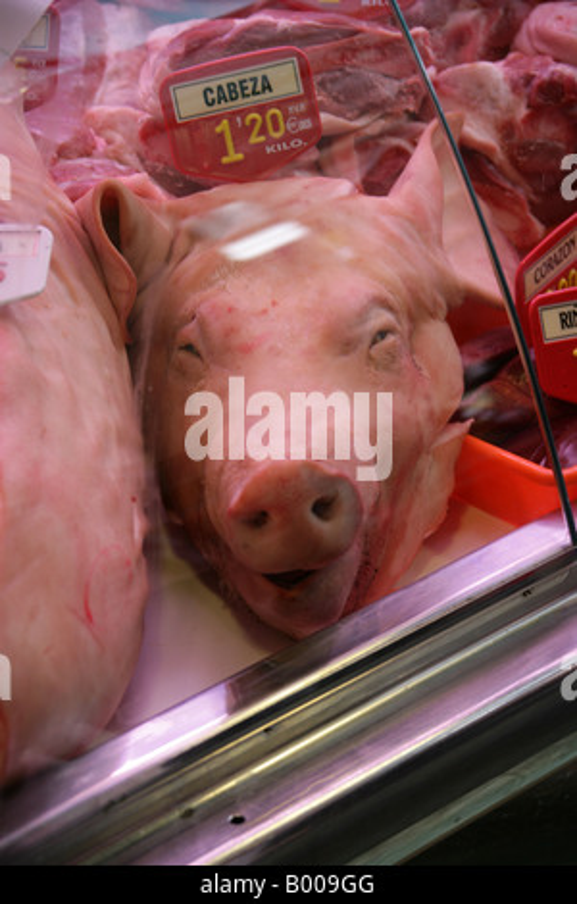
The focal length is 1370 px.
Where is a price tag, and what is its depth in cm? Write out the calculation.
Position in the image: (241, 114)
Edges: (168, 135), (314, 95)
Size in the image = sqrt((314 - 168)^2 + (135 - 95)^2) = 151 px
Actual size: about 10.0 cm
Depth = focal length * actual size / size in the image = 1370 * 10.0 / 151 = 90.7 cm
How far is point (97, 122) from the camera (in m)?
0.949
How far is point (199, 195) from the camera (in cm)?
91.6
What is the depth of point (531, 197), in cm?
119.0
